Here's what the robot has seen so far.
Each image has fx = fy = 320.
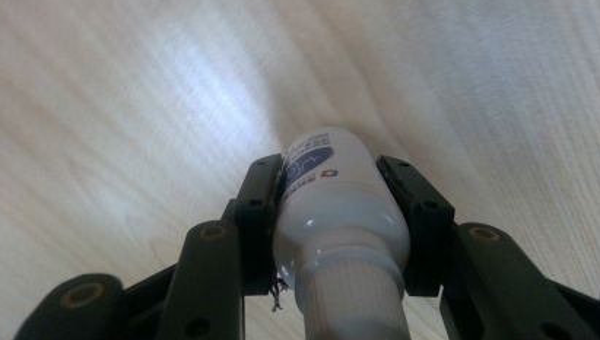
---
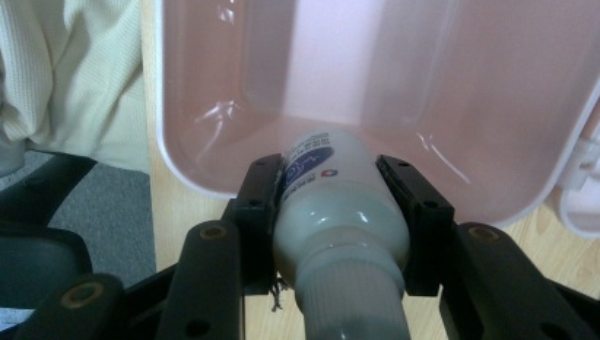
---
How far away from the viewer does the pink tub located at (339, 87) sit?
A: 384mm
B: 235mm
B: 235mm
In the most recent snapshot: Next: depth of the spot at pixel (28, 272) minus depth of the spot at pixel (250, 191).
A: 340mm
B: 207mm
B: 207mm
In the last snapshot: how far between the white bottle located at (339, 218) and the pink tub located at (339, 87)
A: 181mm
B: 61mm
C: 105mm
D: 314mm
A: 181mm
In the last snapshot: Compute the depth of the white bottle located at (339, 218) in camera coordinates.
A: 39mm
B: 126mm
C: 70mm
C: 70mm
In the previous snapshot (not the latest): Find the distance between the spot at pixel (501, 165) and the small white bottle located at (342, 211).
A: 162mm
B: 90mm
B: 90mm
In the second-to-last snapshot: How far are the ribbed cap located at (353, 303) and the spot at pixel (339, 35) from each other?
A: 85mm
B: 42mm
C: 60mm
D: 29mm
A: 85mm
